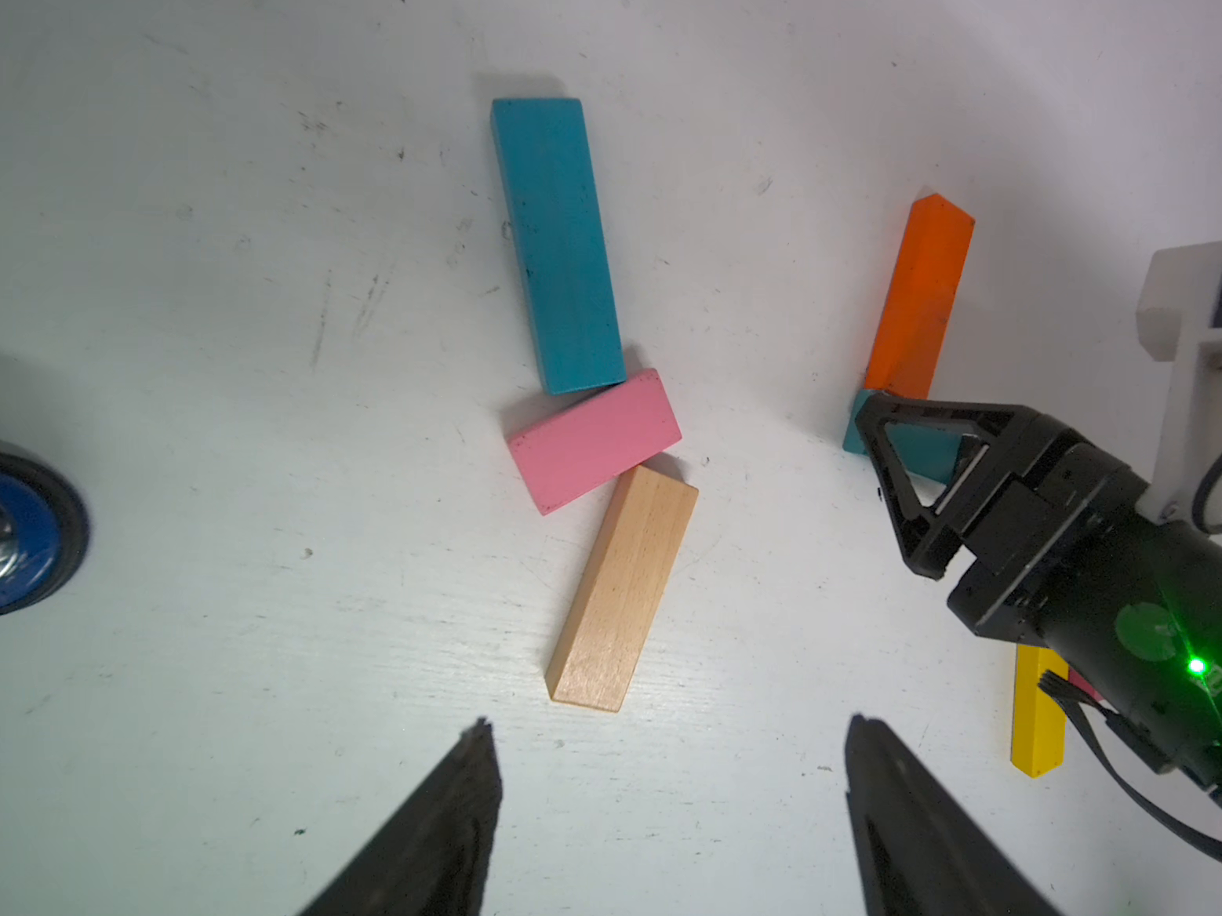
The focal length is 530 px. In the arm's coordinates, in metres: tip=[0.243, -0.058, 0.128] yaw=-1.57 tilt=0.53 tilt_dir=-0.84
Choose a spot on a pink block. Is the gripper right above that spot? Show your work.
Pink block: at (592, 442)
Going straight down, the gripper lands at: (560, 551)
Gap right in the picture ≈ 0.010 m
Gap up in the picture ≈ 0.040 m
Picture right, in the arm's axes = (cos(yaw), sin(yaw)) = (cos(-1.57), sin(-1.57)) = (0.001, -1.000)
Picture up, in the arm's axes = (-sin(yaw), cos(yaw)) = (1.000, 0.001)
Move = gap right · picture right + gap up · picture up = 0.010 · (0.001, -1.000) + 0.040 · (1.000, 0.001) = (0.040, -0.010) m
Target = tip + move = (0.243, -0.058) + (0.040, -0.010) = (0.283, -0.068) m
Distance to move = √(0.040² + (-0.010)²) = 0.041 m
Lined up (within 0.02 m)? 0.041 ≥ 0.02, so no
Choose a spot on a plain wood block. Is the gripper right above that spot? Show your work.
Plain wood block: at (620, 589)
Going straight down, the gripper lands at: (560, 551)
Gap right in the picture ≈ 0.020 m
Gap up in the picture ≈ -0.013 m
Picture right, in the arm's axes = (cos(yaw), sin(yaw)) = (cos(-1.57), sin(-1.57)) = (0.001, -1.000)
Picture up, in the arm's axes = (-sin(yaw), cos(yaw)) = (1.000, 0.001)
Move = gap right · picture right + gap up · picture up = 0.020 · (0.001, -1.000) + (-0.013) · (1.000, 0.001) = (-0.013, -0.020) m
Target = tip + move = (0.243, -0.058) + (-0.013, -0.020) = (0.230, -0.078) m
Distance to move = √((-0.013)² + (-0.020)²) = 0.024 m
Lined up (within 0.02 m)? 0.024 ≥ 0.02, so no
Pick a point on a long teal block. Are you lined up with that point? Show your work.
Long teal block: at (556, 245)
Going straight down, the gripper lands at: (560, 551)
Gap right in the picture ≈ -0.001 m
Gap up in the picture ≈ 0.103 m
Picture right, in the arm's axes = (cos(yaw), sin(yaw)) = (cos(-1.57), sin(-1.57)) = (0.001, -1.000)
Picture up, in the arm's axes = (-sin(yaw), cos(yaw)) = (1.000, 0.001)
Move = gap right · picture right + gap up · picture up = -0.001 · (0.001, -1.000) + 0.103 · (1.000, 0.001) = (0.103, 0.001) m
Target = tip + move = (0.243, -0.058) + (0.103, 0.001) = (0.346, -0.057) m
Distance to move = √(0.103² + 0.001²) = 0.103 m
Lined up (within 0.02 m)? 0.103 ≥ 0.02, so no
